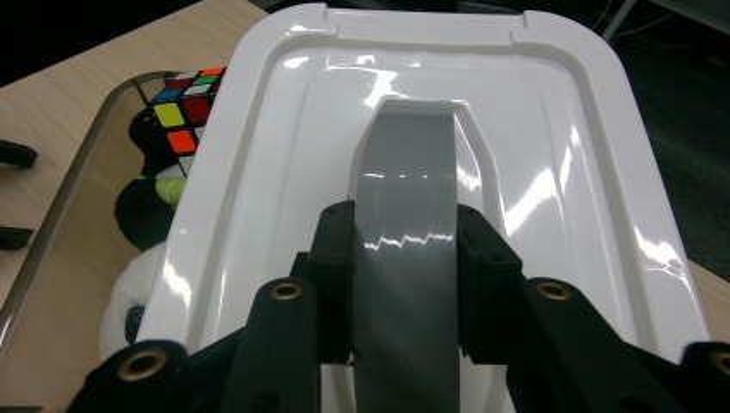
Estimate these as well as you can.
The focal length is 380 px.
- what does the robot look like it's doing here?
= It seems to be gripping the handle of a lid to put it on or take it off a container.
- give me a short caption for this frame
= A black gripper holds a lid by its grey handle over a clear bin with a puzzle cube and plush toys inside.
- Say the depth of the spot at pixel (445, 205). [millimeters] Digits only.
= 90
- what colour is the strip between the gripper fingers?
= grey
